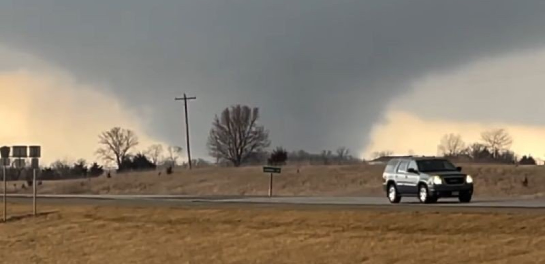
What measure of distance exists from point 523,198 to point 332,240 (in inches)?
759

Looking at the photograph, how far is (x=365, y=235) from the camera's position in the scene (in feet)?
90.3

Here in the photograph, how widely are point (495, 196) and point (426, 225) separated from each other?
2371 centimetres

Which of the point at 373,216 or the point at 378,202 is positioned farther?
the point at 378,202

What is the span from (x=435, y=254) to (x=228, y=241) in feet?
24.5

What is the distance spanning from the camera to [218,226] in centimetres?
3262

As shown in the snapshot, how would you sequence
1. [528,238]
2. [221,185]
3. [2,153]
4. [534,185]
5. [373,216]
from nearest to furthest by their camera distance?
[528,238] → [373,216] → [2,153] → [534,185] → [221,185]

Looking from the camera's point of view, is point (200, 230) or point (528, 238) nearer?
point (528, 238)

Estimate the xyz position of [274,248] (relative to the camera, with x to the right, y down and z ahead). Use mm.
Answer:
(56, 3042, 27266)

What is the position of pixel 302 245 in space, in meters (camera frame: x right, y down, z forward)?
(0.78, 2.95, 27.33)

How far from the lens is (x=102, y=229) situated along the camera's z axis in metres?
35.1

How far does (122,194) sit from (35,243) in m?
41.8

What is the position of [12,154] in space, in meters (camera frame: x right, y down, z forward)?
(-10.77, 0.94, 43.50)

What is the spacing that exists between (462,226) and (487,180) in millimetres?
38243

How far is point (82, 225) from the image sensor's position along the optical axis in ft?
121

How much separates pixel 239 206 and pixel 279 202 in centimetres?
434

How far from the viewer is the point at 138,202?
4622 cm

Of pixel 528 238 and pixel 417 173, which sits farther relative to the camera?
pixel 417 173

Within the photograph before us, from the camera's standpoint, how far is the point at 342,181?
7400 centimetres

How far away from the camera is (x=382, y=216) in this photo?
30359 millimetres

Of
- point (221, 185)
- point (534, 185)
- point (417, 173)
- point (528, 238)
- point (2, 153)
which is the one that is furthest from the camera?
point (221, 185)

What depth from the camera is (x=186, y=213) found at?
3681 cm

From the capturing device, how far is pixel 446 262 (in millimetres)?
22766
